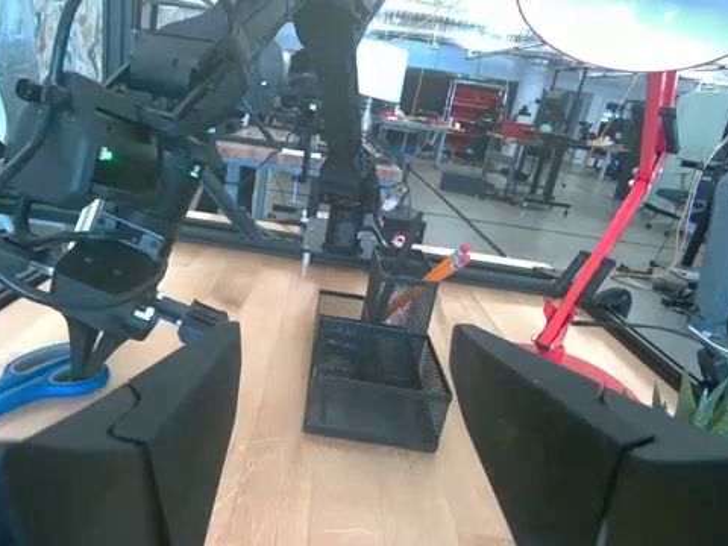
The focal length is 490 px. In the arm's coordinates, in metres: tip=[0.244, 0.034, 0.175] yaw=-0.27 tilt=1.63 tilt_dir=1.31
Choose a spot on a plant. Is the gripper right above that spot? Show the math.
Plant: at (719, 411)
Where the gripper would land: below the picture
Gap right in the picture ≈ 0.234 m
Gap up in the picture ≈ 0.136 m
Picture right, in the arm's axes = (cos(yaw), sin(yaw)) = (cos(-0.27), sin(-0.27)) = (0.964, -0.267)
Picture up, in the arm's axes = (-sin(yaw), cos(yaw)) = (0.267, 0.964)
Move = gap right × picture right + gap up × picture up = 0.234 × (0.964, -0.267) + 0.136 × (0.267, 0.964) = (0.262, 0.069) m
Target = tip + move = (0.244, 0.034) + (0.262, 0.069) = (0.506, 0.103) m
Distance to move = √(0.262² + 0.069²) = 0.271 m
Lined up (within 0.02 m)? 0.271 ≥ 0.02, so no
